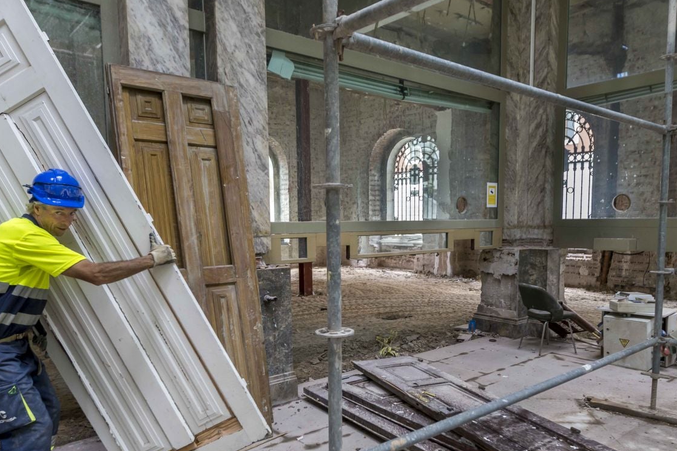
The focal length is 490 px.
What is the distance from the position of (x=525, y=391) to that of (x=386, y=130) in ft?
22.1

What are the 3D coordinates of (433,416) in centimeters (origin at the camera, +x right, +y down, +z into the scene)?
(63, 127, 311)

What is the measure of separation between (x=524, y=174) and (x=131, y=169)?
4.60 metres

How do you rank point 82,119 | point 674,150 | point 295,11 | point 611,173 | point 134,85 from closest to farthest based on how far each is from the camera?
point 82,119, point 134,85, point 295,11, point 611,173, point 674,150

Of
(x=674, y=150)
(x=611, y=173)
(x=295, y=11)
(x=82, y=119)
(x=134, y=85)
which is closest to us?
(x=82, y=119)

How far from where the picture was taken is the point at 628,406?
3.55 m

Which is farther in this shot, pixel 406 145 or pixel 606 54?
pixel 406 145

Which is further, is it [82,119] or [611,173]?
[611,173]

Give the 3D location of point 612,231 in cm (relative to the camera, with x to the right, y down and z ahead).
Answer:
(312, 9, 541)

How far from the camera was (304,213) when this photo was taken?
449 cm

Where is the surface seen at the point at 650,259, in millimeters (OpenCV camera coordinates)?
(6977, 784, 10523)

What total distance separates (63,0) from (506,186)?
480 centimetres

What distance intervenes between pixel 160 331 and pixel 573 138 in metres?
5.22

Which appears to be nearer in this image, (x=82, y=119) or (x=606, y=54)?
(x=82, y=119)

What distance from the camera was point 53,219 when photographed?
7.60 ft

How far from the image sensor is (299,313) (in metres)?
8.10

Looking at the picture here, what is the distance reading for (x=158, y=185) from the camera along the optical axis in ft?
10.1

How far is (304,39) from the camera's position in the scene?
4362mm

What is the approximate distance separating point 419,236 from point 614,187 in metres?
2.27

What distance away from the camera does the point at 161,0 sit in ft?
11.4

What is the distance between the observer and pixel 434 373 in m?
3.89

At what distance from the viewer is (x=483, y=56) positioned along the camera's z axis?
6028 millimetres

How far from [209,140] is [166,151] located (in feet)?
0.98
